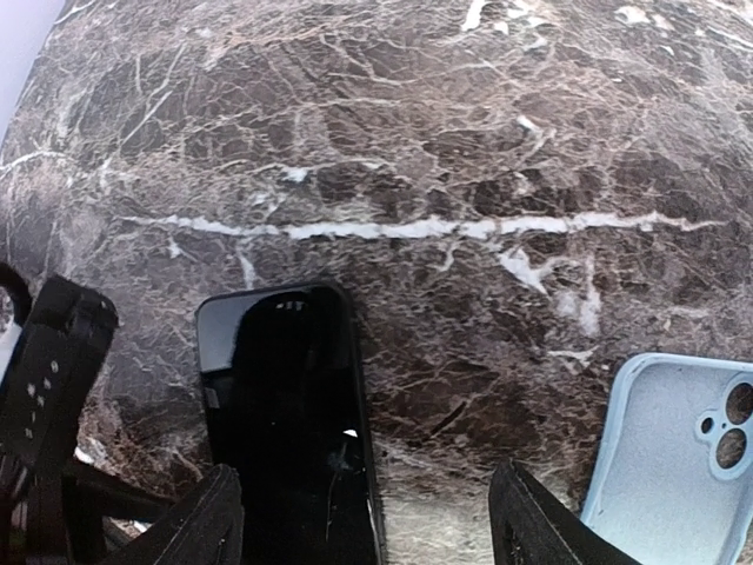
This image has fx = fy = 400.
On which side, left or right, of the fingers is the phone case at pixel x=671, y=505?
The phone case at pixel x=671, y=505? right.

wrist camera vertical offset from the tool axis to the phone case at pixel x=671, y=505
That's 3.5 cm down, gripper frame.

